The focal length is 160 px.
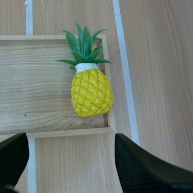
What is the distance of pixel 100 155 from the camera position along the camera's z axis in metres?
0.244

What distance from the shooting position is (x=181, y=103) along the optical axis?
282 millimetres

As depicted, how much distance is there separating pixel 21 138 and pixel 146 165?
0.081 m

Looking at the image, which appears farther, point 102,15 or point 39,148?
point 102,15

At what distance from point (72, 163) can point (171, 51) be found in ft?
0.871

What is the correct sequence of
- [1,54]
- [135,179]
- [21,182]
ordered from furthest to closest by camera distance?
[1,54] → [21,182] → [135,179]

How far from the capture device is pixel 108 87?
205mm

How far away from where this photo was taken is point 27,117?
23.1cm

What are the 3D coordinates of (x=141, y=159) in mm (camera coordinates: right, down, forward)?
(22, 30, 75)

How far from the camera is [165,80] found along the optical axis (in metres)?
0.285

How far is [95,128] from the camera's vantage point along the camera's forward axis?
0.746 ft

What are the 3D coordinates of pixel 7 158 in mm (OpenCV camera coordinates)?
(-51, 36, 86)

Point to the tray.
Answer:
(7, 80)

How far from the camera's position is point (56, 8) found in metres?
0.283

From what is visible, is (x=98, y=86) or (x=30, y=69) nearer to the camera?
(x=98, y=86)

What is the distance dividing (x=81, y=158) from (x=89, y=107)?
0.094m

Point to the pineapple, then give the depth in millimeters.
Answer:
(91, 96), 193 millimeters

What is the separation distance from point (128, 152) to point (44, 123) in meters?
0.176

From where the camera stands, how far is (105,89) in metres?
0.200
